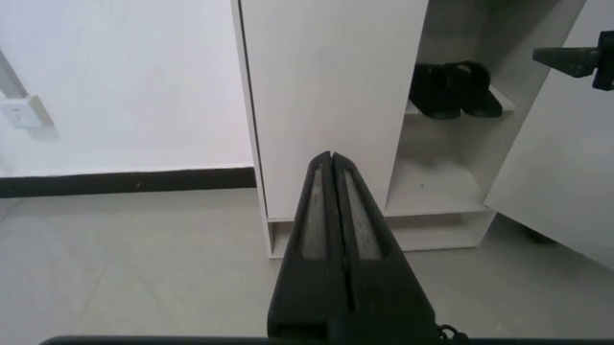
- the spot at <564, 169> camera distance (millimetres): 431
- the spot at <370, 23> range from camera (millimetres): 349
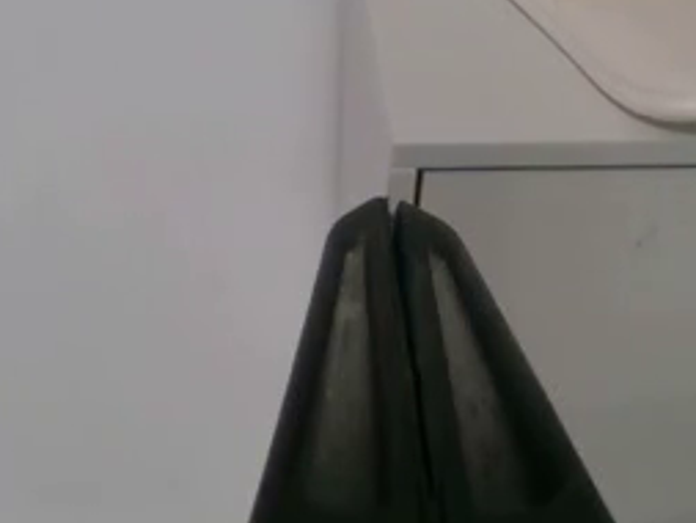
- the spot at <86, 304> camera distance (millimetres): 589
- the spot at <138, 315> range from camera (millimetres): 597
